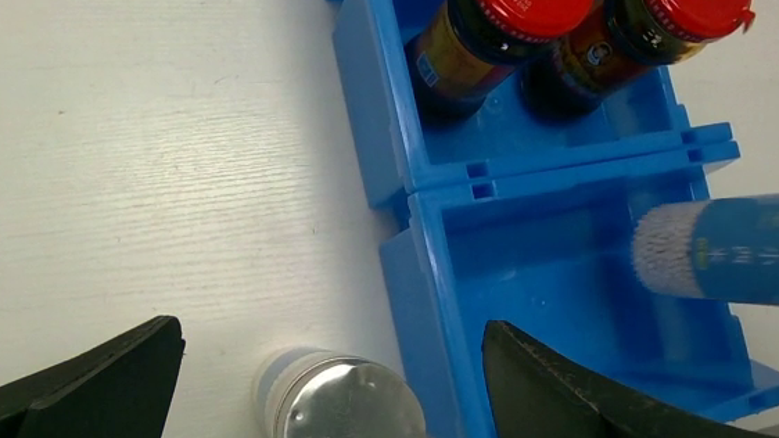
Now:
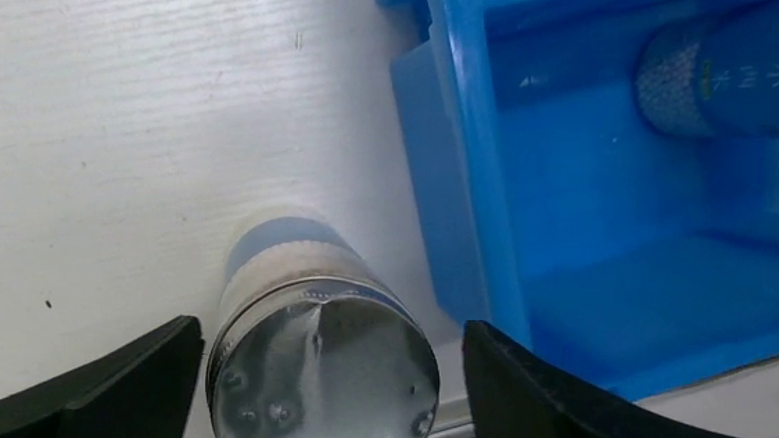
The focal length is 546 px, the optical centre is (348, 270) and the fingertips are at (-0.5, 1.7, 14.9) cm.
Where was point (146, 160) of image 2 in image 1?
[200, 307]
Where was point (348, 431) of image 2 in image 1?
out of view
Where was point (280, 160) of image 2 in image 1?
[299, 311]
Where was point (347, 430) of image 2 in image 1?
out of view
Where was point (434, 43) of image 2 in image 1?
[413, 228]
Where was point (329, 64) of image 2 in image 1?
[336, 245]
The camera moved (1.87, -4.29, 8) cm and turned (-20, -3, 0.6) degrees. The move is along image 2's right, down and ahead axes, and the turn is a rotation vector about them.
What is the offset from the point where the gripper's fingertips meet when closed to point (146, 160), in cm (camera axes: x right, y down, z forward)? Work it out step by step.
Same point in image 1: (200, 307)
Lens distortion: small
With the camera's turn undone = (200, 307) rotated by (20, 3, -0.6) degrees = (225, 114)
Disparity in x = 225 - 146 = 79 px
Pixels from centre = 225 - 348 = -123 px
Depth = (focal length · move right - pixels from centre · move ahead) / disparity = (546 · 1.87 - (-123) · 8) / 79 = (1021.02 - (-984)) / 79 = 2005.02 / 79 = 25.4 cm
Right of the camera = (x - centre x) · depth / focal length = (146 - 348) · 25.4 / 546 = -9.4 cm
Down from the camera = (y - centre y) · depth / focal length = (160 - 270) · 25.4 / 546 = -5.1 cm
From the fingertips = (right, down, depth) - fingertips = (-9.4, -5.1, 25.4) - (-0.5, 1.7, 14.9) = (-8.9, -6.8, 10.5) cm
Would the fingertips close on that exact spot? no
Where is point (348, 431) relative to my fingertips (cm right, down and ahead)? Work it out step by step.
Same point in image 1: out of view, so can't triangulate
Estimated depth ≈ 13.3 cm
Right of the camera = (x - centre x) · depth / focal length = (348 - 348) · 13.3 / 546 = 0.0 cm
Down from the camera = (y - centre y) · depth / focal length = (431 - 270) · 13.3 / 546 = 3.9 cm
From the fingertips = (right, down, depth) - fingertips = (0.0, 3.9, 13.3) - (-0.5, 1.7, 14.9) = (0.5, 2.2, -1.6) cm
Would the fingertips close on that exact spot? maybe
